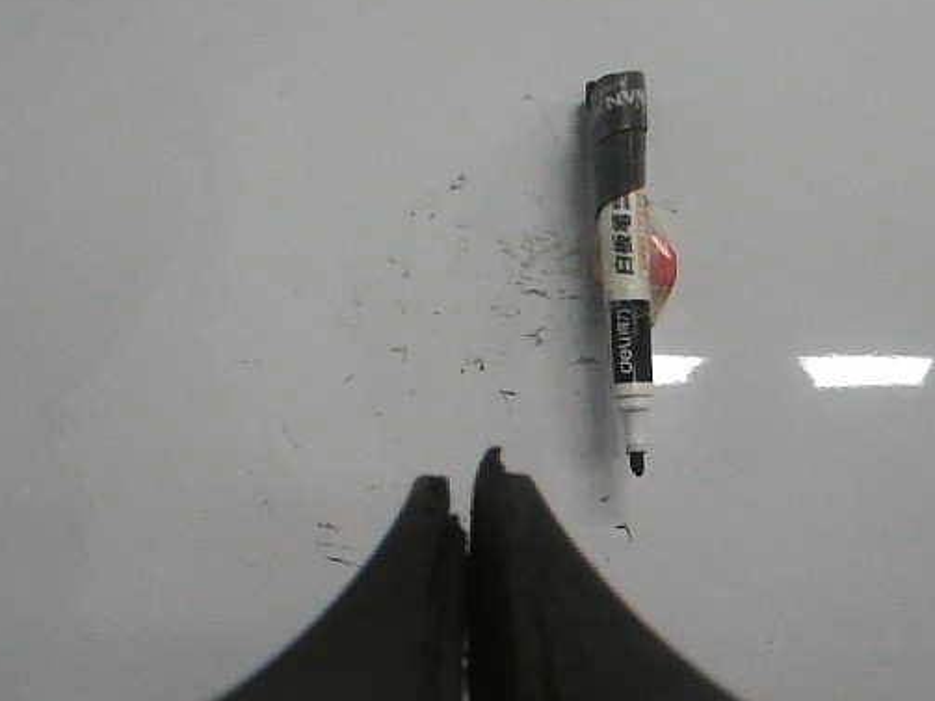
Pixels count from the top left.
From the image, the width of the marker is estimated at 1.6cm.
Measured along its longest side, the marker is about 12.7cm.
